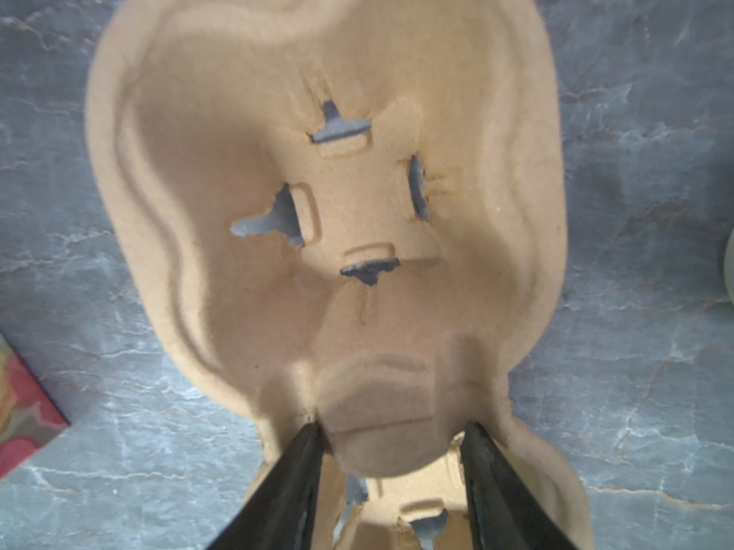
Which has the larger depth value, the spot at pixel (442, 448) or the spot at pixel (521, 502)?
spot at pixel (442, 448)

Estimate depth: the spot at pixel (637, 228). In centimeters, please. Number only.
11

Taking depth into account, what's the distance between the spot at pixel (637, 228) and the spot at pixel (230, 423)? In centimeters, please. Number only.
18

